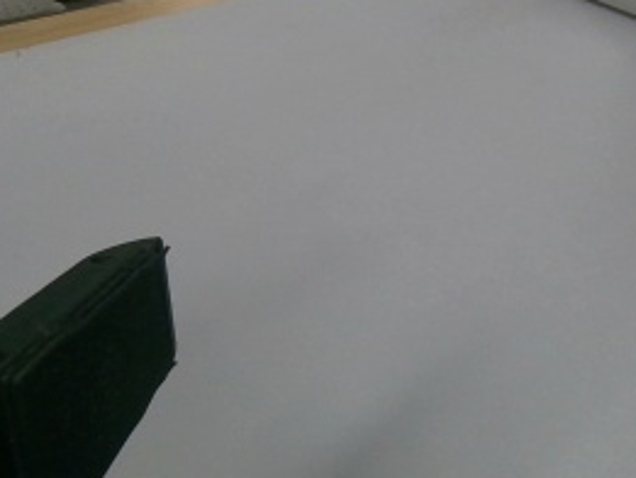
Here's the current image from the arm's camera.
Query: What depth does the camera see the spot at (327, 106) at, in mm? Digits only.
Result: 291
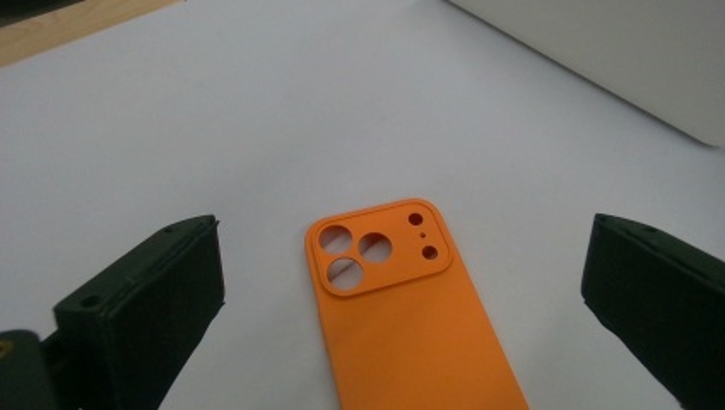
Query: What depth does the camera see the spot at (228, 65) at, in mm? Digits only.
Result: 277
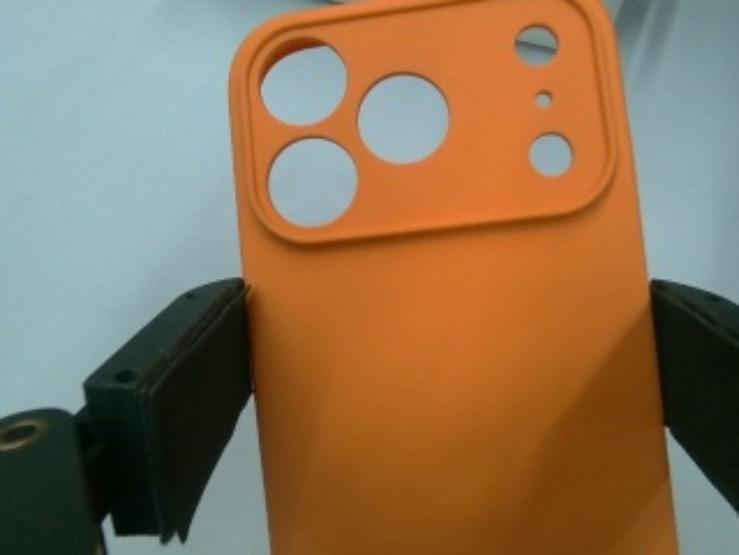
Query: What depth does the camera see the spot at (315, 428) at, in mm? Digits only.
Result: 87
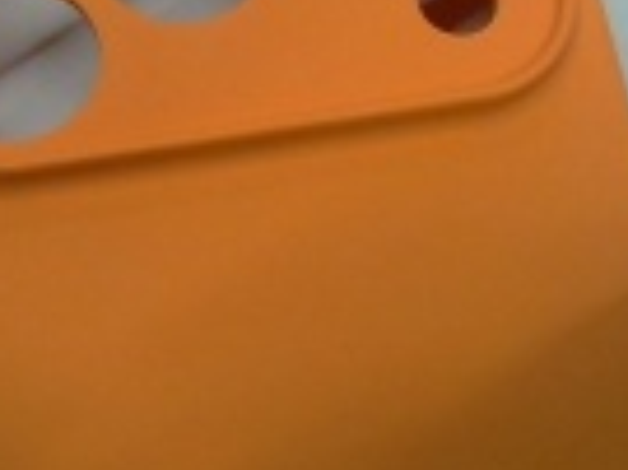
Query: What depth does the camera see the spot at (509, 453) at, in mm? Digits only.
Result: 86
